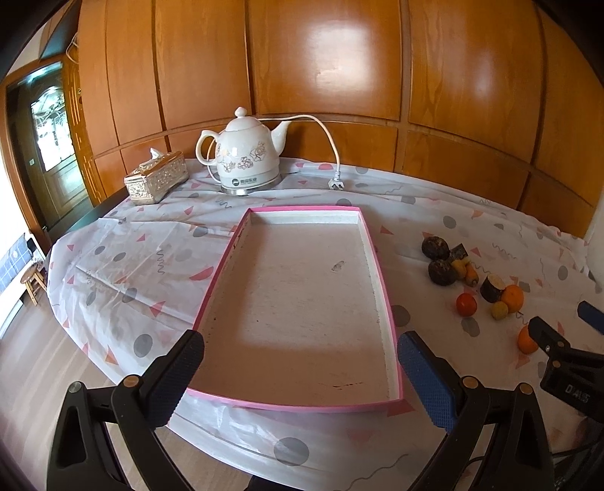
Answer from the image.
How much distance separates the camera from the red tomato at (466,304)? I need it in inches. 9 inches.
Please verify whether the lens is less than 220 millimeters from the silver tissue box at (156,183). No.
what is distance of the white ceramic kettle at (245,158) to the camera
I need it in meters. 0.45 meters.
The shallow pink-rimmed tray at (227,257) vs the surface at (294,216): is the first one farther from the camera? No.
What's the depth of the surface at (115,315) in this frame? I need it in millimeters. 250 millimeters.
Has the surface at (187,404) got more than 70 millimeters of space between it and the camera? Yes.
